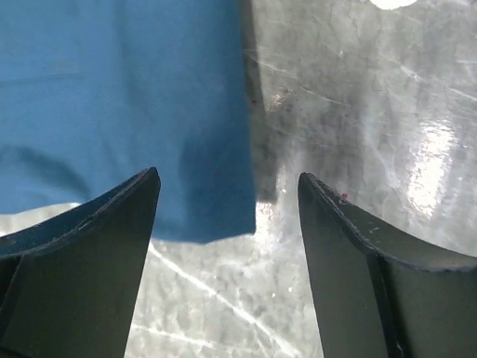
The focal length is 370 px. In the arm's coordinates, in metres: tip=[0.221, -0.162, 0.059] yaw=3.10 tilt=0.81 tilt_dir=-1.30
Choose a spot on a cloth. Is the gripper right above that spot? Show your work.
Cloth: at (95, 72)
Where the gripper would land: (260, 159)
Error right in the picture ≈ -0.098 m
Error up in the picture ≈ 0.047 m
Picture right, in the arm's axes = (cos(yaw), sin(yaw)) = (cos(3.10), sin(3.10)) = (-0.999, 0.042)
Picture up, in the arm's axes = (-sin(yaw), cos(yaw)) = (-0.042, -0.999)
Move = error right * picture right + error up * picture up = -0.098 * (-0.999, 0.042) + 0.047 * (-0.042, -0.999) = (0.096, -0.051) m
Goal = tip + move = (0.221, -0.162) + (0.096, -0.051) = (0.317, -0.213) m
Distance to move = sqrt(0.096^2 + (-0.051)^2) = 0.109 m
Lined up (within 0.02 m)? 0.109 >= 0.02, so no
